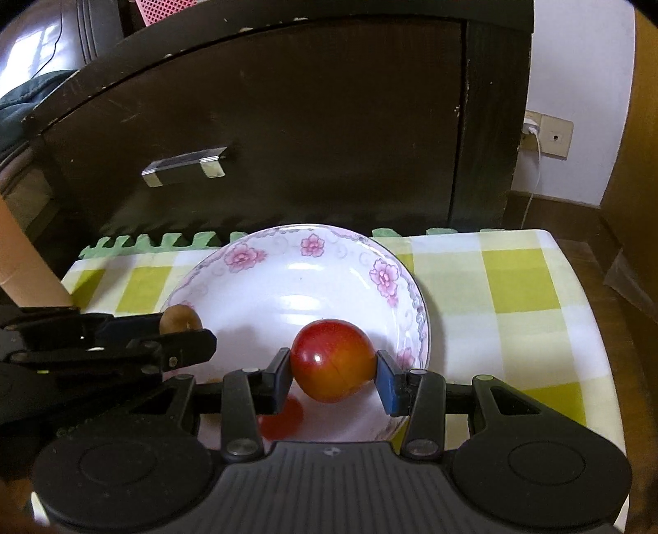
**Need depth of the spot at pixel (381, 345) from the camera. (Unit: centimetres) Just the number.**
18.4

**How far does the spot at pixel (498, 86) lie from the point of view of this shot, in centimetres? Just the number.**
14.9

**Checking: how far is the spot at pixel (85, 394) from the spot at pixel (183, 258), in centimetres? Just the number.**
23.6

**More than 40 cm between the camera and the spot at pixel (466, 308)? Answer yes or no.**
No.

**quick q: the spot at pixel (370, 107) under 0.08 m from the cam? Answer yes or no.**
No.

